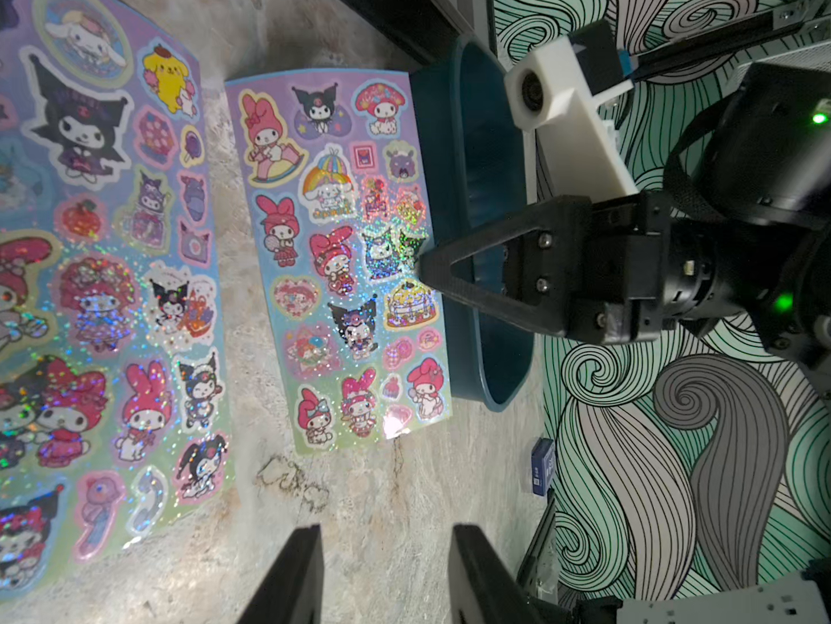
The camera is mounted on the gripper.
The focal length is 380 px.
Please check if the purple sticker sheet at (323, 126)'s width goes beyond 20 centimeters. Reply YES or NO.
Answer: NO
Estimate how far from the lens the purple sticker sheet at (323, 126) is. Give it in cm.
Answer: roughly 17.4 centimeters
